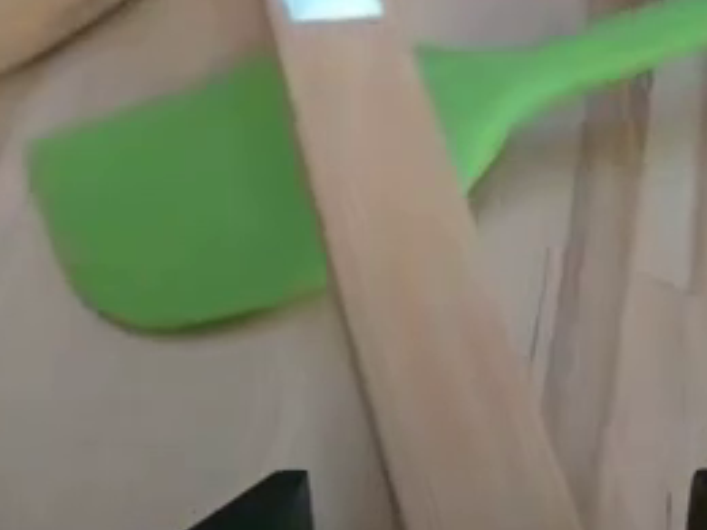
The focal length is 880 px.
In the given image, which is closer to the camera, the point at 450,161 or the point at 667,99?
the point at 450,161

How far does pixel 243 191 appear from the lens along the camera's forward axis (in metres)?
0.130

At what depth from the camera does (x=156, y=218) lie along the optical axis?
12.8 centimetres

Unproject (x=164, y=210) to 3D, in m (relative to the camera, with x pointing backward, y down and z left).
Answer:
(-0.128, -0.007, 0.026)

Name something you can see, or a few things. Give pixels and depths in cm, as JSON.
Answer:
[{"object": "green spatula", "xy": [197, 216], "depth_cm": 12.8}, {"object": "wooden handle", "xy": [414, 379], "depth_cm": 10.8}]

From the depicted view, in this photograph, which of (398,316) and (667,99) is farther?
(667,99)

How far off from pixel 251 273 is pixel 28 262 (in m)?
0.030

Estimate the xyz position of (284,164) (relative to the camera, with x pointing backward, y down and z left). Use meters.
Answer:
(-0.132, -0.014, 0.010)

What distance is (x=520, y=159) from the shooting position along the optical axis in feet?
0.449

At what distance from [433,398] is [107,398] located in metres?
0.042

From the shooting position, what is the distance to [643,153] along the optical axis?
0.139 m

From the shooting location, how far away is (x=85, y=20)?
0.143 metres

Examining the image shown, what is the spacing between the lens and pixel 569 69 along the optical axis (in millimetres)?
132

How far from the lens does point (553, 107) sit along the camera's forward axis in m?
0.142

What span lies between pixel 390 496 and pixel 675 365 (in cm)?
4.6

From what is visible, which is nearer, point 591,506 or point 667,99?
point 591,506

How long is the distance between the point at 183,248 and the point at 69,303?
17 millimetres

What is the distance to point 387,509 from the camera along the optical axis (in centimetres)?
10.9
